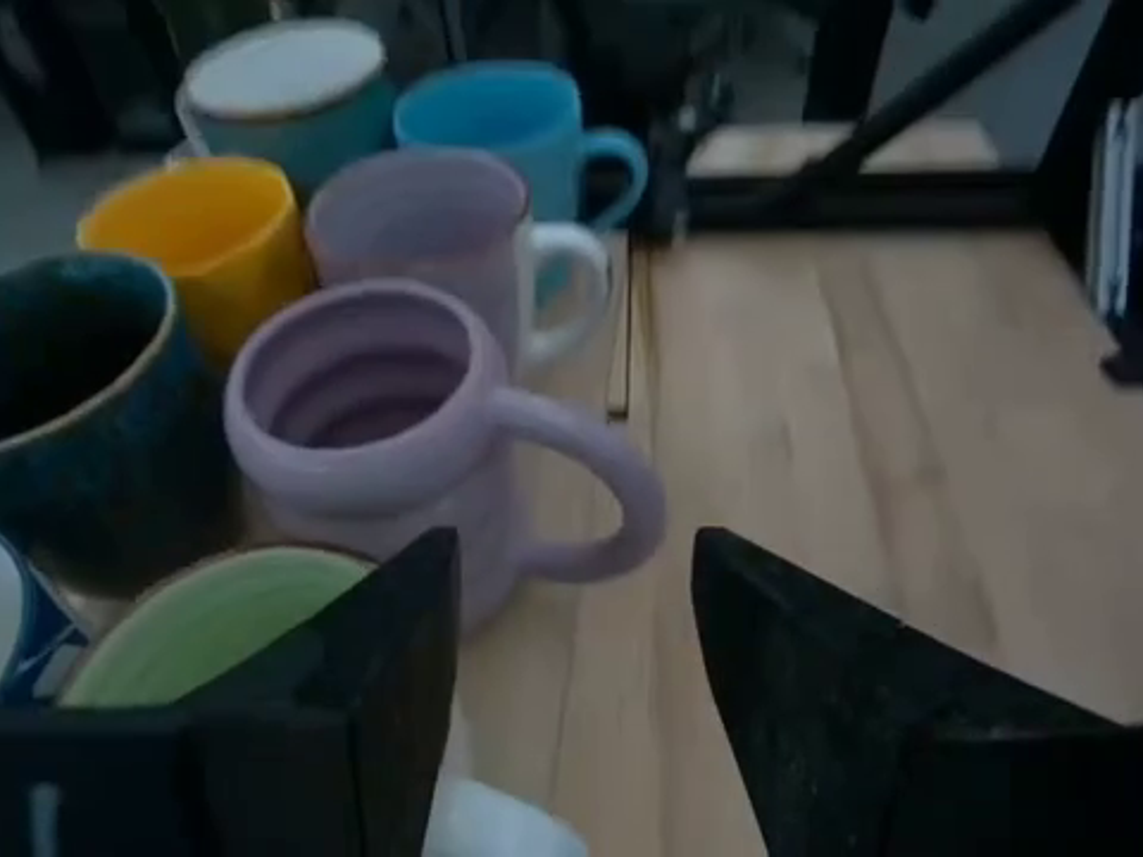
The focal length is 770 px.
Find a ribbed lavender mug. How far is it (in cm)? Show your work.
Location: (348, 360)
Opposite edges: (264, 326), (564, 580)
Size in the image = √((564 - 264)² + (580 - 326)²) = 393 px
Physical size ≈ 13.2 cm
Depth = focal length · physical size / size in the image = 770 · 13.2 / 393 = 25.9 cm
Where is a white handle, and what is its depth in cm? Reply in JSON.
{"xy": [558, 239], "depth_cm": 29.9}
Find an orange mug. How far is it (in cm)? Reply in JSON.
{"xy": [198, 215], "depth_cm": 33.6}
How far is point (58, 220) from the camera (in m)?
2.44
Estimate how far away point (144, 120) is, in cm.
260.8
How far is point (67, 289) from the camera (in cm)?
27.9
